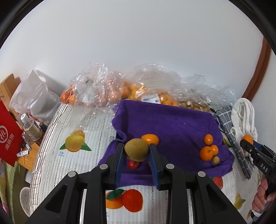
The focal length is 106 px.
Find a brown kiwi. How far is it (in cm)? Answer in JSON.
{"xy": [136, 149], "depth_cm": 10.9}
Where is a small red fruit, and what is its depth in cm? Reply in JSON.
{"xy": [133, 164], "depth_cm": 19.8}
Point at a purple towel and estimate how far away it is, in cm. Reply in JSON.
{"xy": [171, 120], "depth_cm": 31.6}
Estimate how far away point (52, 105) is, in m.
0.35
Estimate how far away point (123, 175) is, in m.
0.17
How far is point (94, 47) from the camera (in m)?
0.29
